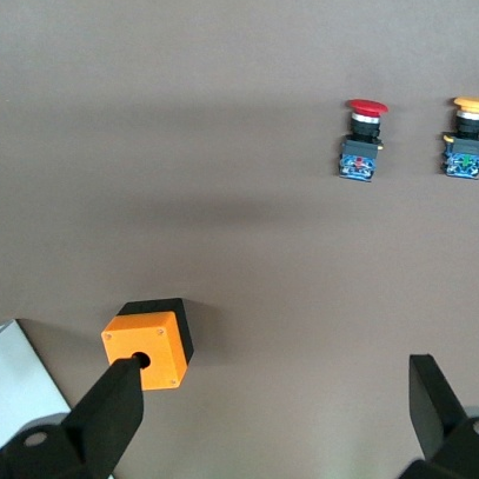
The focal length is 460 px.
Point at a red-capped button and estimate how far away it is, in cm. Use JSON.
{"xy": [371, 108], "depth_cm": 43.3}
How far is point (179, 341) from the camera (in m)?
0.508
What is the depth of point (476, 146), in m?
0.441
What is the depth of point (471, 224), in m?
0.493
